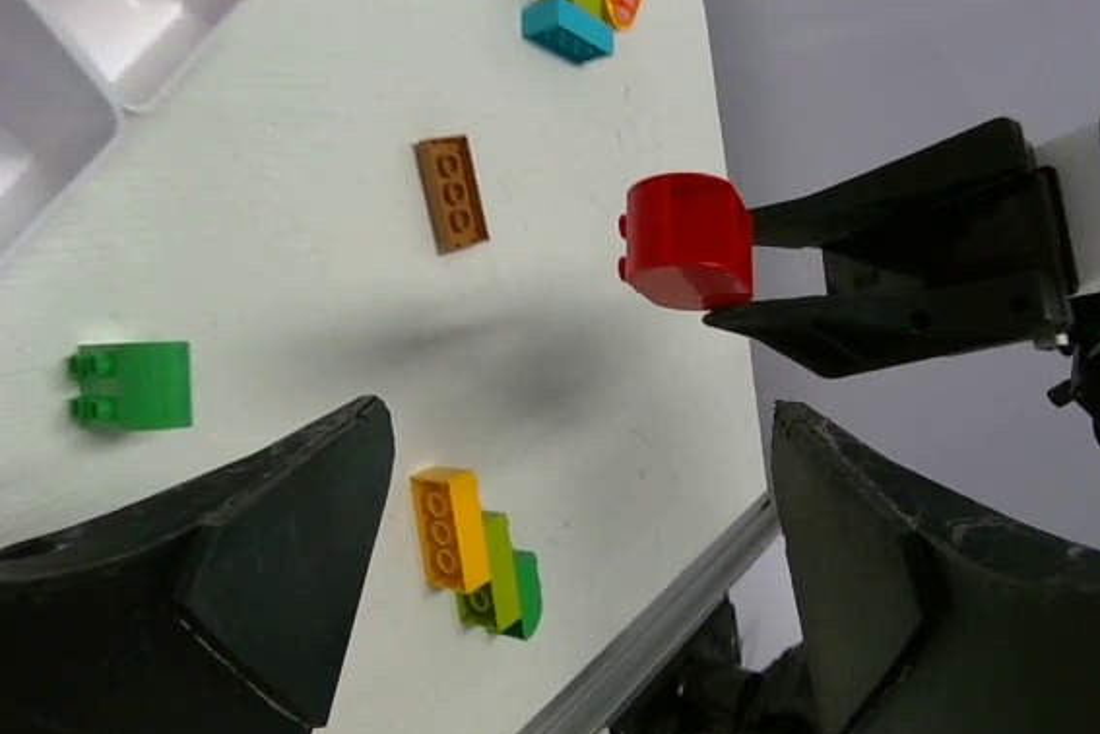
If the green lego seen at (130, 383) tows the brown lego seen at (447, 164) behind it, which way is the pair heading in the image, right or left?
left
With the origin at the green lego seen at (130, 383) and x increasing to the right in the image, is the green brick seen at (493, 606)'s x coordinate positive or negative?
positive
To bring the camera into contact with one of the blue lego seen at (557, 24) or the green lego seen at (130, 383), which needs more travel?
the blue lego
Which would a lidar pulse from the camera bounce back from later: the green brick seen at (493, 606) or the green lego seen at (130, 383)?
the green brick
